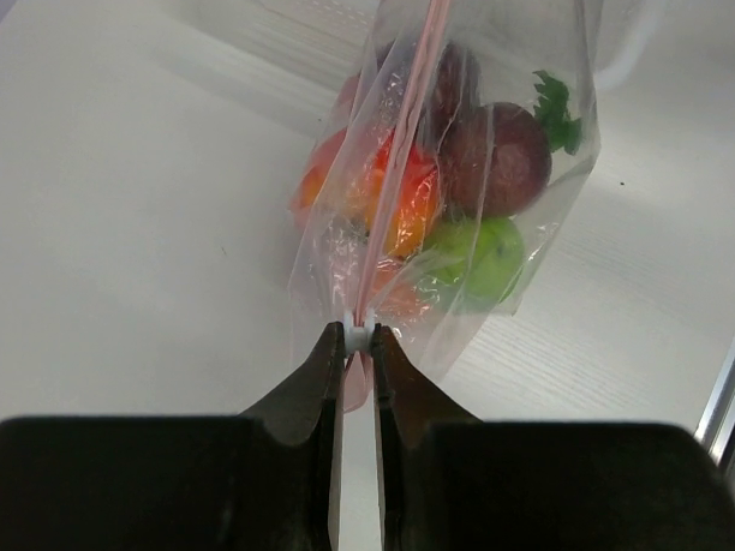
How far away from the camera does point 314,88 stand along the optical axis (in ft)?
1.359

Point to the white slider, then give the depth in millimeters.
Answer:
(359, 336), 143 millimeters

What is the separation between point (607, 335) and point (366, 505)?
0.742 ft

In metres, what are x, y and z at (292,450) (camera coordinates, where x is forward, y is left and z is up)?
(0.048, 0.008, -0.018)

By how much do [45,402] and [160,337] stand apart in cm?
10.5

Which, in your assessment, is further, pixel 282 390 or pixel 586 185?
pixel 586 185

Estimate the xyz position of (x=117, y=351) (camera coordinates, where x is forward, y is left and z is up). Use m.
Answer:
(0.379, 0.204, -0.062)

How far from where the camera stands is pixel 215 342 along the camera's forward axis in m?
0.376

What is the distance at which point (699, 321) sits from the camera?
0.363 m

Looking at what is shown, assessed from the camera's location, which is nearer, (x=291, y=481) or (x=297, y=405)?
(x=291, y=481)

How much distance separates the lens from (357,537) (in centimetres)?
34.1

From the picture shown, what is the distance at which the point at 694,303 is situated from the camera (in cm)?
36.6

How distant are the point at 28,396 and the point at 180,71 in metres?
0.307

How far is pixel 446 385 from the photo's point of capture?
0.360 metres

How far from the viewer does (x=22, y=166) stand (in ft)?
1.359

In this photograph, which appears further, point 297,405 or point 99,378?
point 99,378

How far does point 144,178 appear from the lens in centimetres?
40.7

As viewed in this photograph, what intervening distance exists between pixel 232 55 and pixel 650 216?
38.9 cm

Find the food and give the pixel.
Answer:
[494, 155]
